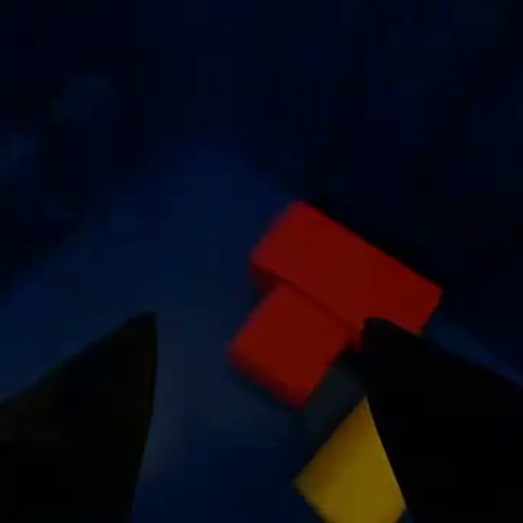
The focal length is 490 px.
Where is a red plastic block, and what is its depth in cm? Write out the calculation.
Location: (290, 341)
Edges: (261, 383), (315, 305)
Span in pixels = sqrt((315 - 261)^2 + (383 - 305)^2) = 95 px
Real span: about 3.2 cm
Distance = focal length * real span / span in pixels = 490 * 3.2 / 95 = 16.5 cm
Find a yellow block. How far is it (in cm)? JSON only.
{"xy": [347, 485], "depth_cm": 14.7}
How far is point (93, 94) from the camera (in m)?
0.164
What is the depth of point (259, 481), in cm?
16.9
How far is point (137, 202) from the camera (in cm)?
21.2
